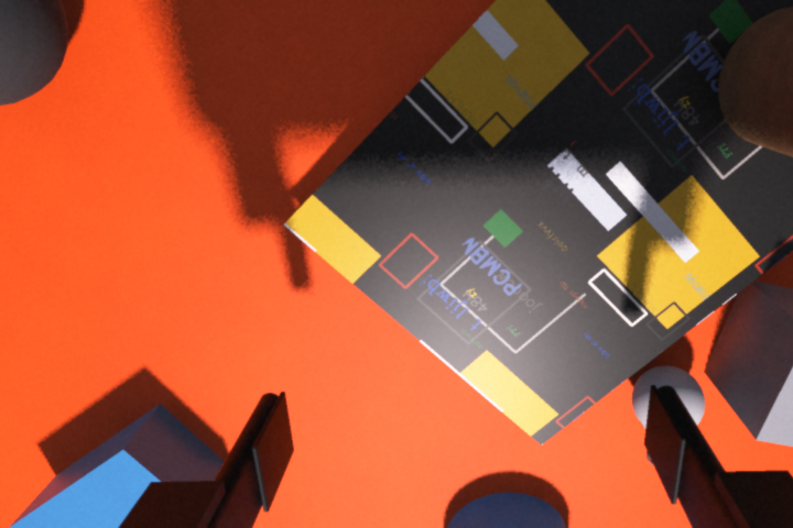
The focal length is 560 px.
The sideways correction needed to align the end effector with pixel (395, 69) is 0.022 m to the left.
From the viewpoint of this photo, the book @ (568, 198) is 0.182 m away.
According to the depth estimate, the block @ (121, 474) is 0.199 m from the camera.
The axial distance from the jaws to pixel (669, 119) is 0.036 m.
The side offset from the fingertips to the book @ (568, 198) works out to 0.033 m to the right.
